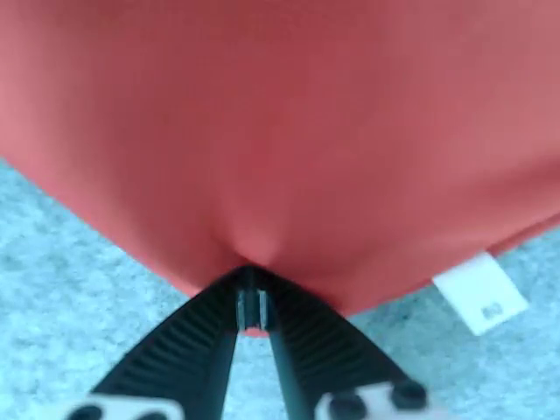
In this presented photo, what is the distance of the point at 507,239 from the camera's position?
127 millimetres

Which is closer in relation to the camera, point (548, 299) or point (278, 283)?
point (278, 283)

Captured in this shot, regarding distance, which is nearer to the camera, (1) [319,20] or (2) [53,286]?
(1) [319,20]

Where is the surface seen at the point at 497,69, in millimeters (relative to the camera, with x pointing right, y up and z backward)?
(55, 35, -99)

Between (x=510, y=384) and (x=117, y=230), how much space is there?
0.185 m

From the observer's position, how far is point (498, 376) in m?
0.179

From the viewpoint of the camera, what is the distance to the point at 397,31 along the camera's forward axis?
9.0 cm

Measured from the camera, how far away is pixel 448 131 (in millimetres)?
104

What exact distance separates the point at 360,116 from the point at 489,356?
0.429 feet

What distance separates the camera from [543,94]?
10.4 centimetres

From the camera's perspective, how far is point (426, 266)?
0.131m

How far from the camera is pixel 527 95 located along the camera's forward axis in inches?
4.09

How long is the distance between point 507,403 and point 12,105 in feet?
0.770

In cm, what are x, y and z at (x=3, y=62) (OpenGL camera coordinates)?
(-6.3, 3.4, -9.1)

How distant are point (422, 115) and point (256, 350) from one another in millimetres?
107

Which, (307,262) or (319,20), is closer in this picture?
(319,20)

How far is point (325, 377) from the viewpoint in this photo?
3.35 inches
